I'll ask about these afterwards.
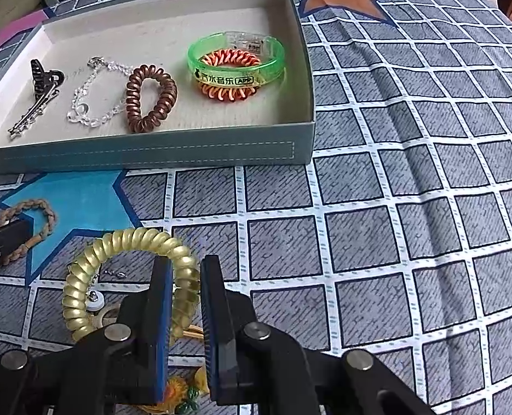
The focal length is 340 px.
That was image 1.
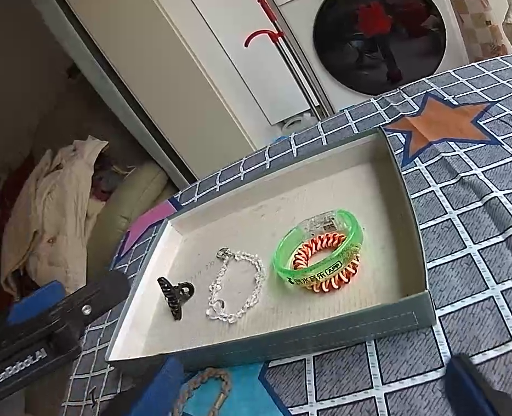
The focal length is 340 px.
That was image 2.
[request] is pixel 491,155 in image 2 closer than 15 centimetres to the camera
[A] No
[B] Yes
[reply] A
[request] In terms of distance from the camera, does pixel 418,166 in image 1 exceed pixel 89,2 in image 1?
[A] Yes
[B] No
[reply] B
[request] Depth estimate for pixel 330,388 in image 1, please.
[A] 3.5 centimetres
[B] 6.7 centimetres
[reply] B
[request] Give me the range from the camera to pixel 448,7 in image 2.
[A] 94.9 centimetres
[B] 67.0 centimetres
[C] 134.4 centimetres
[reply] A
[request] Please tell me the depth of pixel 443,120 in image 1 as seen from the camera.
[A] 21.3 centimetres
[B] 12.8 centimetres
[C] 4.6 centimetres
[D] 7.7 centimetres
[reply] A
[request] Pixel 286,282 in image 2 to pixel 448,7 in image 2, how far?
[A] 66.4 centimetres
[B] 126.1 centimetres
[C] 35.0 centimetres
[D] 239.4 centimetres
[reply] B
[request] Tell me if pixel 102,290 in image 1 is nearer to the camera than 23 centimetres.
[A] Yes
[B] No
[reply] A
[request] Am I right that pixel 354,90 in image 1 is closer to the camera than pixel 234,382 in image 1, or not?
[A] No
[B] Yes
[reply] A
